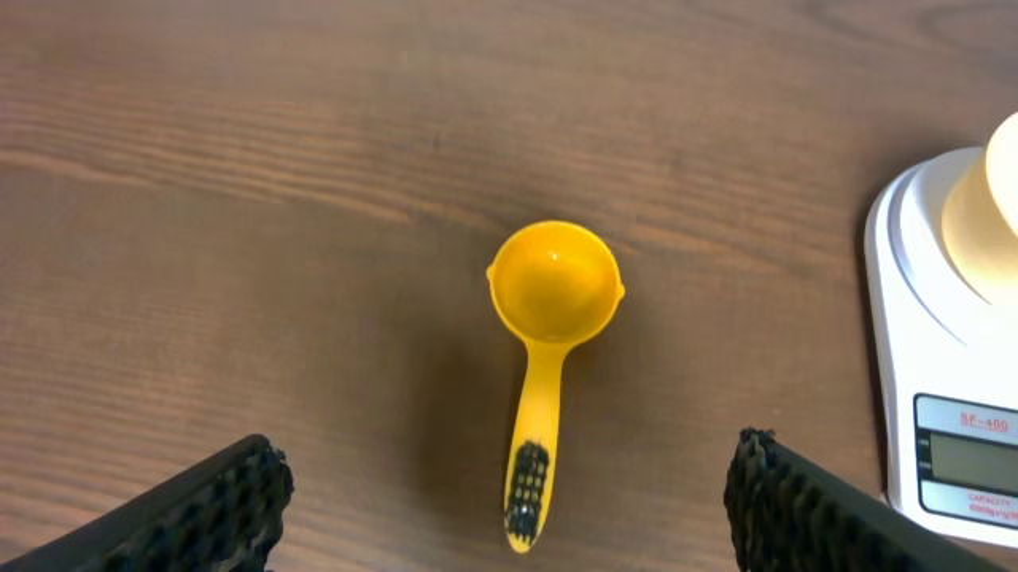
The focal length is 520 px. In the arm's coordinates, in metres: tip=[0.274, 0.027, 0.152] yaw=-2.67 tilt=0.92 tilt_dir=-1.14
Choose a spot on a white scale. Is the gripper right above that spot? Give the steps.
White scale: at (945, 332)
Going straight down, the gripper lands at: (491, 512)
Gap right in the image ≈ 0.230 m
Gap up in the image ≈ 0.086 m
Image right, in the arm's axes = (cos(yaw), sin(yaw)) = (cos(-2.67), sin(-2.67)) = (-0.891, -0.454)
Image up, in the arm's axes = (-sin(yaw), cos(yaw)) = (0.454, -0.891)
Move = gap right × image right + gap up × image up = 0.230 × (-0.891, -0.454) + 0.086 × (0.454, -0.891) = (-0.166, -0.181) m
Goal = tip + move = (0.274, 0.027) + (-0.166, -0.181) = (0.108, -0.154) m
Distance to move = √((-0.166)² + (-0.181)²) = 0.246 m
Lined up (within 0.02 m)? 0.246 ≥ 0.02, so no
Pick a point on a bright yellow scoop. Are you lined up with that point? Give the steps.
Bright yellow scoop: at (552, 270)
Going straight down, the gripper lands at: (491, 512)
Gap right in the image ≈ 0.029 m
Gap up in the image ≈ 0.118 m
Image right, in the arm's axes = (cos(yaw), sin(yaw)) = (cos(-2.67), sin(-2.67)) = (-0.891, -0.454)
Image up, in the arm's axes = (-sin(yaw), cos(yaw)) = (0.454, -0.891)
Move = gap right × image right + gap up × image up = 0.029 × (-0.891, -0.454) + 0.118 × (0.454, -0.891) = (0.028, -0.118) m
Goal = tip + move = (0.274, 0.027) + (0.028, -0.118) = (0.302, -0.091) m
Distance to move = √(0.028² + (-0.118)²) = 0.121 m
Lined up (within 0.02 m)? 0.121 ≥ 0.02, so no
